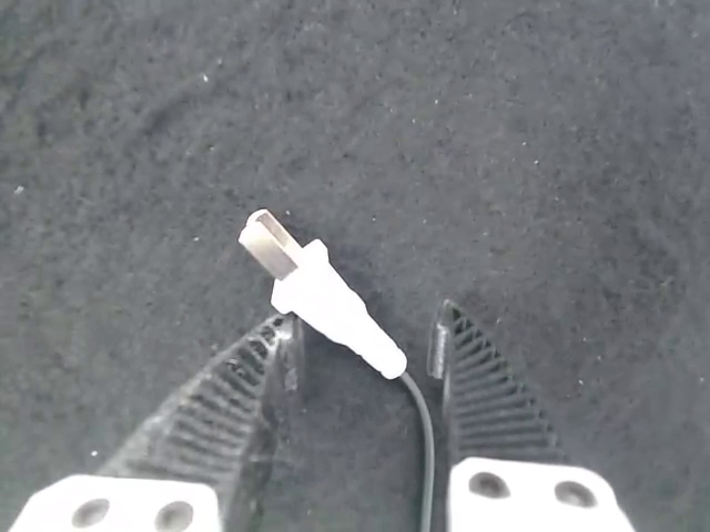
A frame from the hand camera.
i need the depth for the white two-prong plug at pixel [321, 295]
Approx. 11.4 centimetres.
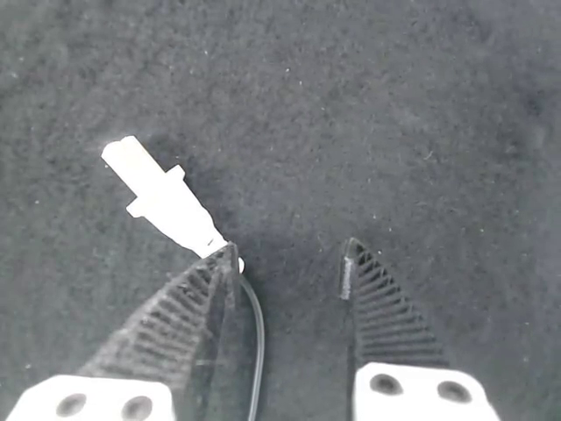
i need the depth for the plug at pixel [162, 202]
Approx. 12.0 centimetres.
